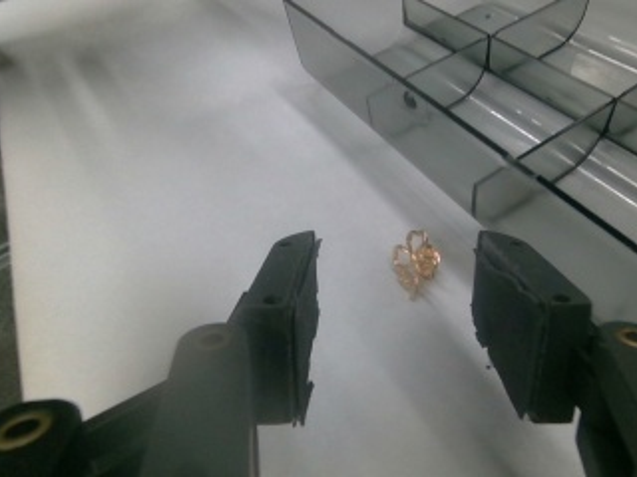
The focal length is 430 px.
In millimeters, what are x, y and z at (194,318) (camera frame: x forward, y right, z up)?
(149, -41, -27)

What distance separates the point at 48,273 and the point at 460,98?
0.183 m

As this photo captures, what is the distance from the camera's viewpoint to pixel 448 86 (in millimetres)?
179

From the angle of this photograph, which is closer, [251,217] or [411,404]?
[411,404]

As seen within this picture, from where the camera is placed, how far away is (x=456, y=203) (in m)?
0.142

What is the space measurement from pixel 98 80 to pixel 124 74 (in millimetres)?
16

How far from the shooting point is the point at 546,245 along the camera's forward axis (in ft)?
0.352

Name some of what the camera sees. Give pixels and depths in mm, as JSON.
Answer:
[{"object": "open box", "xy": [574, 150], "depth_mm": 138}, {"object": "small ornament", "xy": [417, 261], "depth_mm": 138}]

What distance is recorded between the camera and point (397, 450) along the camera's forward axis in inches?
4.34

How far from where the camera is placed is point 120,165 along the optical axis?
21.1 centimetres

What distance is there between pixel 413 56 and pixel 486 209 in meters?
0.122

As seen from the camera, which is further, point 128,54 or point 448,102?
point 128,54

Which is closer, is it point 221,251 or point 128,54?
point 221,251

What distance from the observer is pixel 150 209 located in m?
0.187

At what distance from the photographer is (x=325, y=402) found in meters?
0.122

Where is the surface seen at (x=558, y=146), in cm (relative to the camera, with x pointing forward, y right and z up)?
(13.1, 7.7, 3.0)

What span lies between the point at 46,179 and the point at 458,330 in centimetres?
20.0

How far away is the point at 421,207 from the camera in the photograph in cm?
15.6
